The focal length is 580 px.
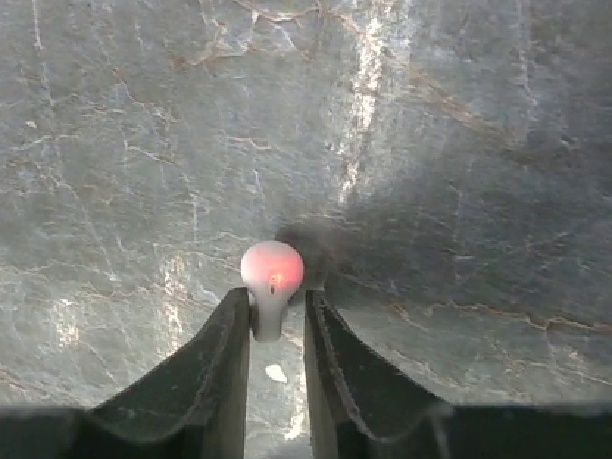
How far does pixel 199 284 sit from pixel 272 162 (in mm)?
51

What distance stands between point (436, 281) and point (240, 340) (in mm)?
49

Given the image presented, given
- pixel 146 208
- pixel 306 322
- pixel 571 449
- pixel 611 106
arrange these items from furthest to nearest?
pixel 146 208 > pixel 306 322 > pixel 611 106 > pixel 571 449

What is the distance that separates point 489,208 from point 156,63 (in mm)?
92

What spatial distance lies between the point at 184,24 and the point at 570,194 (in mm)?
97

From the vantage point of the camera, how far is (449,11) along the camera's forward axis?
0.367 ft

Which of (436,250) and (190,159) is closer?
(436,250)

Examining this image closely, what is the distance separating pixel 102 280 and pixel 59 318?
0.122 feet

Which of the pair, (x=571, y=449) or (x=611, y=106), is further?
(x=611, y=106)

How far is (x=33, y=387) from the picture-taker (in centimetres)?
25.1

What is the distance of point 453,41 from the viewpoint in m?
0.114

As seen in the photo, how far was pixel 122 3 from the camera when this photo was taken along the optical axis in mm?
148

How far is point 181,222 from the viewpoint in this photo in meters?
0.168

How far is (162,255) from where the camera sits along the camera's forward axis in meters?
0.177

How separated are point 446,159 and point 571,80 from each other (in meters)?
0.028

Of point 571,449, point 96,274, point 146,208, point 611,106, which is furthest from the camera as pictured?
point 96,274

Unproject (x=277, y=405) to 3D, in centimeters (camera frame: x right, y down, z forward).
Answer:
(-0.9, 5.5, 17.9)

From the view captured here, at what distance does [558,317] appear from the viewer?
4.94 inches

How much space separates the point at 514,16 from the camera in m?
0.107

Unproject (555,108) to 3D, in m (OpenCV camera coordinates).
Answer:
(0.047, -0.023, 0.110)

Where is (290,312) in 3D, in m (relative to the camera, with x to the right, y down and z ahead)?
(-0.004, 0.023, 0.162)

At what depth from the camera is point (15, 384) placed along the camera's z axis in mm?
259

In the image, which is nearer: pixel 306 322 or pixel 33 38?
pixel 306 322
